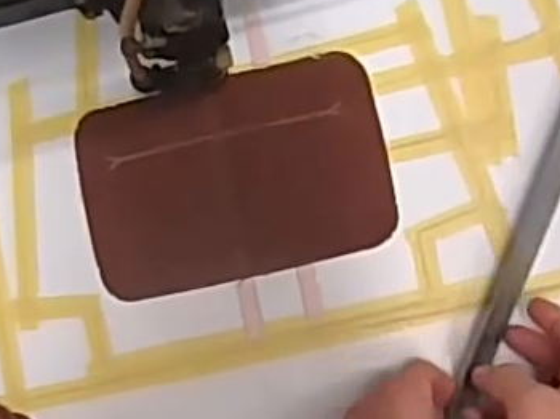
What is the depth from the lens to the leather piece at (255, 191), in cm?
62.2
